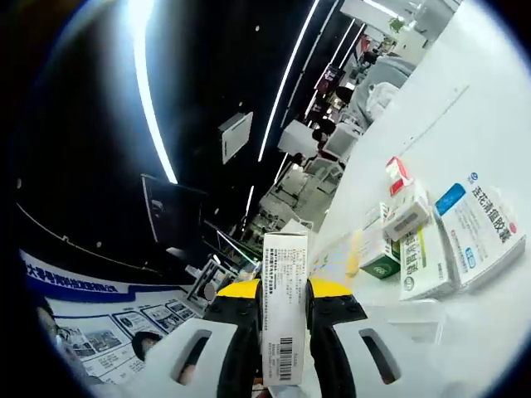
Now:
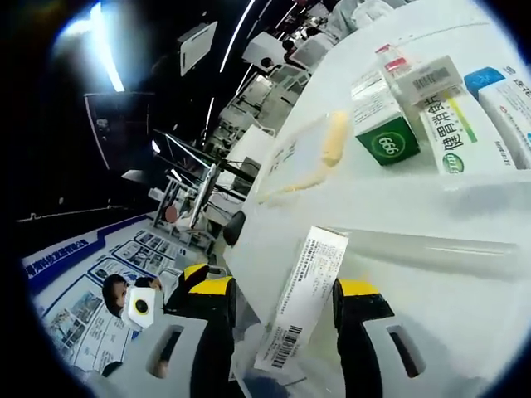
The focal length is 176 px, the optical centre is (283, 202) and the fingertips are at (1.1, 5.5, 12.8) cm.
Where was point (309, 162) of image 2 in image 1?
[337, 274]
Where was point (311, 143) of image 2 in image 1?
[338, 257]
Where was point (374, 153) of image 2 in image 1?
[372, 274]
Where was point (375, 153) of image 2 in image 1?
[373, 274]
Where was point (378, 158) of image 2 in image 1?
[376, 276]
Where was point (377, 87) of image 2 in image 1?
[377, 226]
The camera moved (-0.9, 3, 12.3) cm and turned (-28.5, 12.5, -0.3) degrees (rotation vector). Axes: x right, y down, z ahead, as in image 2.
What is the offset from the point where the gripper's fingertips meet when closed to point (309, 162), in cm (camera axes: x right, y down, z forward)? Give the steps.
In image 1: (337, 274)
Lens distortion: too large to triangulate
Depth ~ 27.3 cm
Right of the camera = (x - centre x) * depth / focal length = (309 - 283) * 27.3 / 176 = 4.0 cm
Down from the camera = (y - centre y) * depth / focal length = (162 - 202) * 27.3 / 176 = -6.2 cm
Offset = (right, down, depth) - fingertips = (4.0, -6.2, 27.3) - (1.1, 5.5, 12.8) = (2.9, -11.7, 14.5) cm
Would the fingertips close on that exact spot? no
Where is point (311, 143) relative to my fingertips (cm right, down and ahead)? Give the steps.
In image 1: (338, 257)
Lens distortion: too large to triangulate
Depth ~ 29.7 cm
Right of the camera ~ 4.9 cm
Down from the camera ~ -10.5 cm
Offset = (right, down, depth) - fingertips = (4.9, -10.5, 29.7) - (1.1, 5.5, 12.8) = (3.8, -16.0, 16.9) cm
Would the fingertips close on that exact spot? no
